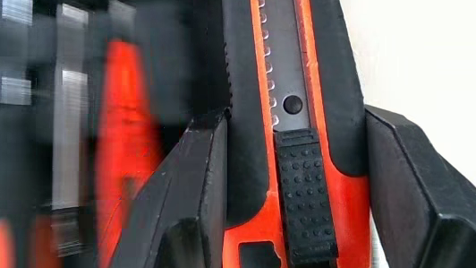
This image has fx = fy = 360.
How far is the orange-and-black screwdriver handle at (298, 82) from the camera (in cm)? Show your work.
Real span ≈ 3.5 cm
Edge pixels: (230, 84), (358, 82)
Span in the image = √((358 − 230)² + (84 − 82)²) = 128 px
Distance = focal length × real span ÷ span in the image = 360 × 3.5 ÷ 128 = 9.8 cm
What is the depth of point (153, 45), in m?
0.124
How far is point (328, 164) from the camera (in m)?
0.090
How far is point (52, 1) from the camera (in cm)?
13.3
